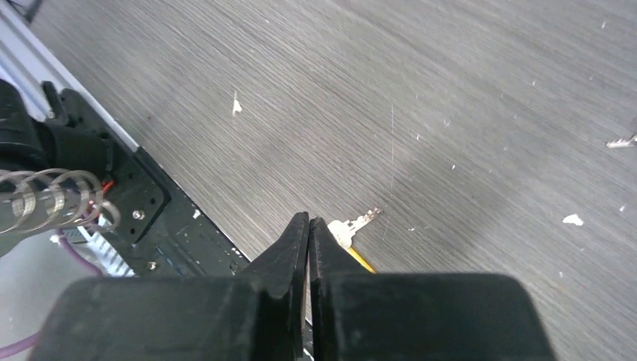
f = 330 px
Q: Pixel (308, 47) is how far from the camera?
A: I'd estimate 28.4 centimetres.
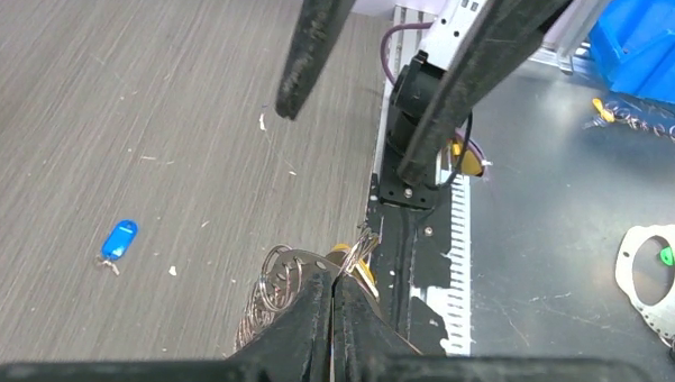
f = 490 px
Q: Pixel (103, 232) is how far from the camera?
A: I'd estimate 51.2 centimetres.
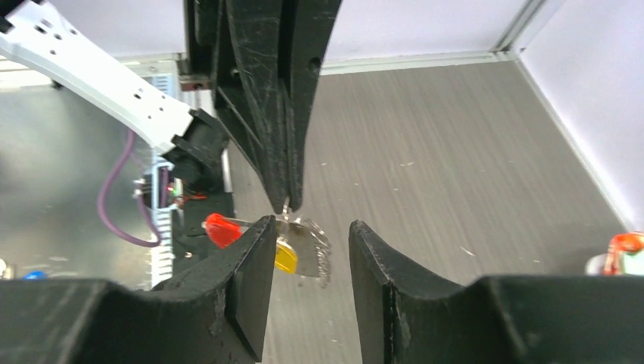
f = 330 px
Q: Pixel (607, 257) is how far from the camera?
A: I'd estimate 45.0 centimetres.
